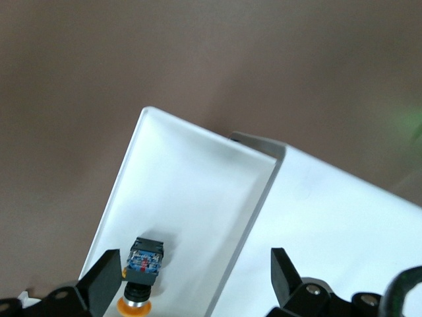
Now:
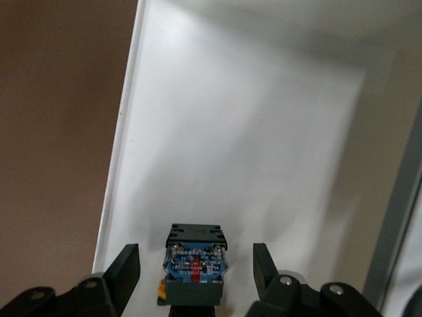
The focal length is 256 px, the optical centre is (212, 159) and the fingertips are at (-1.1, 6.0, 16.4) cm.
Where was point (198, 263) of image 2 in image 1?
[145, 262]
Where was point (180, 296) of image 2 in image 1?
[133, 277]
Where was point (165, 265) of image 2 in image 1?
[128, 260]
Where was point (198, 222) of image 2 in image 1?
[152, 238]
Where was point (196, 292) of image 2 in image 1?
[142, 277]
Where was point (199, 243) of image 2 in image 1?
[147, 252]
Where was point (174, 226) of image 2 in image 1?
[137, 239]
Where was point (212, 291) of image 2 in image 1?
[150, 278]
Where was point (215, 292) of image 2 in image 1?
[152, 278]
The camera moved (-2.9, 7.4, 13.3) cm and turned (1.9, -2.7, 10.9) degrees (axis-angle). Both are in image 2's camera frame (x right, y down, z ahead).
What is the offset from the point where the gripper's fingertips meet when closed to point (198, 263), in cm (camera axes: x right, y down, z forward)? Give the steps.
In image 1: (145, 262)
Lens distortion: small
Corrected for the turn = (145, 262) rotated by (-1.9, 2.7, -10.9) degrees = (178, 281)
Shift in x = 178 - 198 = -20 px
Pixels from centre = 178 - 212 = -34 px
Depth = (focal length * move right - pixels from centre * move ahead) / shift = (256 * (-2.9) - (-34) * 13.3) / (-20) = (-742.4 - (-452.2)) / (-20) = -290.2 / (-20) = 14.5 cm
Right of the camera = (x - centre x) * depth / focal length = (198 - 212) * 14.5 / 256 = -0.8 cm
Down from the camera = (y - centre y) * depth / focal length = (263 - 159) * 14.5 / 256 = 5.9 cm
Offset = (right, down, depth) - fingertips = (-0.8, 5.9, 14.5) - (-1.1, 6.0, 16.4) = (0.3, -0.1, -1.9) cm
Would the fingertips close on that exact spot? yes
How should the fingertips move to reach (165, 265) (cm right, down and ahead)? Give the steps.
In image 1: (128, 260)
Lens distortion: small
Corrected for the turn = (128, 260) rotated by (-1.9, 2.7, -10.9) degrees = (161, 282)
Shift in y = 282 - 265 = 17 px
Pixels from centre = 282 - 159 = 123 px
Depth = (focal length * move down - pixels from centre * move ahead) / shift = (256 * 7.4 - 123 * 13.3) / 17 = (1894.4 - 1635.9) / 17 = 258.5 / 17 = 15.2 cm
Right of the camera = (x - centre x) * depth / focal length = (165 - 212) * 15.2 / 256 = -2.8 cm
Down from the camera = (y - centre y) * depth / focal length = (265 - 159) * 15.2 / 256 = 6.3 cm
Offset = (right, down, depth) - fingertips = (-2.8, 6.3, 15.2) - (-1.1, 6.0, 16.4) = (-1.7, 0.3, -1.2) cm
Would the fingertips close on that exact spot? yes
